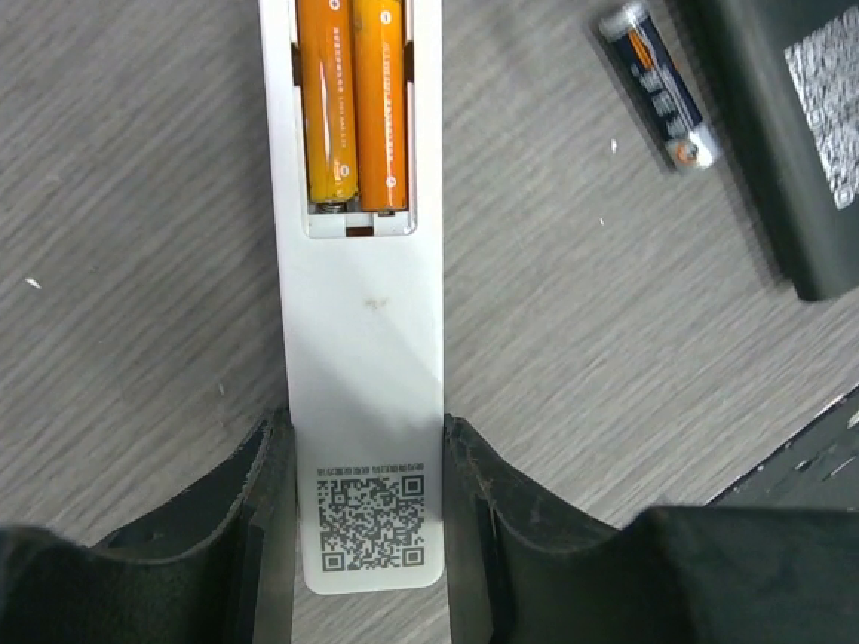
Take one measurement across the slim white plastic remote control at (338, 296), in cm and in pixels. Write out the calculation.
Real span ≈ 3.5 cm
Endpoints: (281, 297), (443, 296)
Span in pixels = √((443 − 281)² + (297 − 296)²) = 162 px
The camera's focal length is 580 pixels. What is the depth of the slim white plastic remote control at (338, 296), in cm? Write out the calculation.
Distance = focal length × real span ÷ span in pixels = 580 × 3.5 ÷ 162 = 12.5 cm
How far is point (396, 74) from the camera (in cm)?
11.4
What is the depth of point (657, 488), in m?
0.174
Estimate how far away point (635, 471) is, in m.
0.171
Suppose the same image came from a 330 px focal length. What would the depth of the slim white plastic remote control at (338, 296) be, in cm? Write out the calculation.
Distance = focal length × real span ÷ span in pixels = 330 × 3.5 ÷ 162 = 7.1 cm
